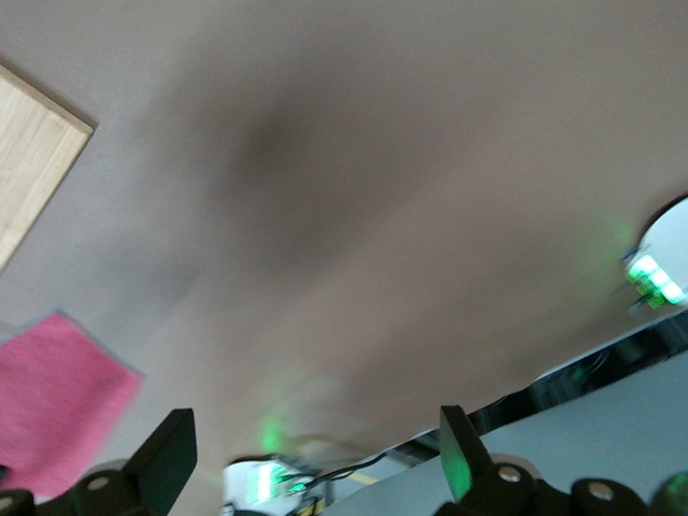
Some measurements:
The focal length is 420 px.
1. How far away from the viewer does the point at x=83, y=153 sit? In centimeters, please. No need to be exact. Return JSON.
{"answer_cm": 47}
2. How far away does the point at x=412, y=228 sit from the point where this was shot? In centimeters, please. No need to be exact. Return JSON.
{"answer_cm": 56}
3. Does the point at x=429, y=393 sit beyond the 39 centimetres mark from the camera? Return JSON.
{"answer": true}
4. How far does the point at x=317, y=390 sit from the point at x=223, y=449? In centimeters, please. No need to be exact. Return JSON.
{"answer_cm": 36}
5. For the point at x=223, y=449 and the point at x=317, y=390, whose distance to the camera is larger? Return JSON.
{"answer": "point at x=223, y=449"}
